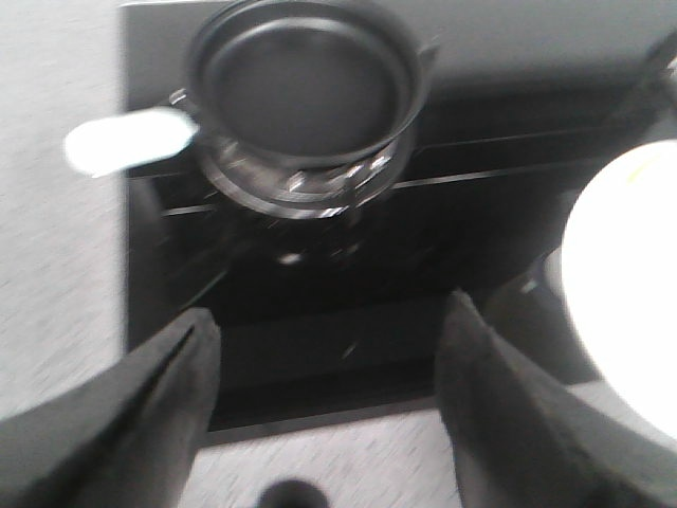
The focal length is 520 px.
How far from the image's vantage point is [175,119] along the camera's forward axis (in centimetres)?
30.3

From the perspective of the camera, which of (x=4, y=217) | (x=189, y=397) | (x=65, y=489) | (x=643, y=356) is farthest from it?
(x=4, y=217)

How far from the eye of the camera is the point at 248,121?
34.7 centimetres

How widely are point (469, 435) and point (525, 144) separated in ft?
1.25

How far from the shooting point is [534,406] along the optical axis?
0.08 metres

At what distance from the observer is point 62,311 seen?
0.35m

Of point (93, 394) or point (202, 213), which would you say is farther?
point (202, 213)

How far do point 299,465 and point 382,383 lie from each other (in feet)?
0.23

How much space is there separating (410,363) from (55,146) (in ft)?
1.07

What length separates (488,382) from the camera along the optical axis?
0.307 ft

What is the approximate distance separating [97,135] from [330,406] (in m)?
0.21

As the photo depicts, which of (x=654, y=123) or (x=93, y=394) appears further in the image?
(x=654, y=123)

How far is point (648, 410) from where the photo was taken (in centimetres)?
25.9

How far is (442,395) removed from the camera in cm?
11.5

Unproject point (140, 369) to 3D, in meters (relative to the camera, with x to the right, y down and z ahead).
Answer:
(-0.032, 0.022, 0.084)

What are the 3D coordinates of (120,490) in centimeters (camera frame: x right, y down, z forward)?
(-3.0, 3.6, 7.3)

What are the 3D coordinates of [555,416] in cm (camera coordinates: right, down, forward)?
(3.1, 2.6, 7.4)

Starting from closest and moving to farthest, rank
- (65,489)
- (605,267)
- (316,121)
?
(65,489), (605,267), (316,121)

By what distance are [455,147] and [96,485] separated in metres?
0.41

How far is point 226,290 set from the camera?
36.6cm

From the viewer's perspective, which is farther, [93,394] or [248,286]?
[248,286]

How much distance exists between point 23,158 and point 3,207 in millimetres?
47

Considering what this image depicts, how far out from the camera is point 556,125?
449 mm
